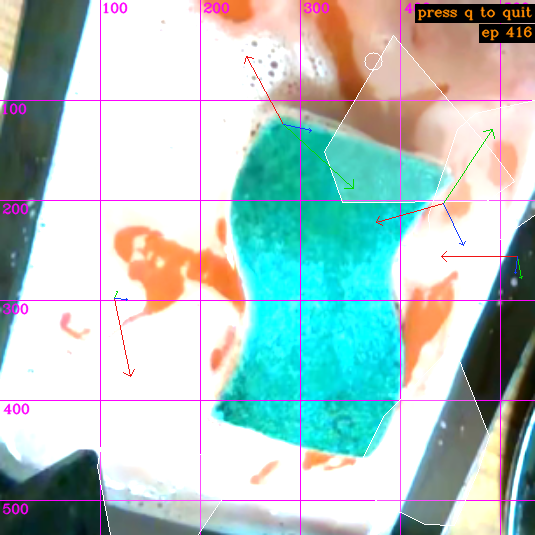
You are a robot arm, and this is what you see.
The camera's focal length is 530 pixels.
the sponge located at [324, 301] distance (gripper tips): 91 millimeters
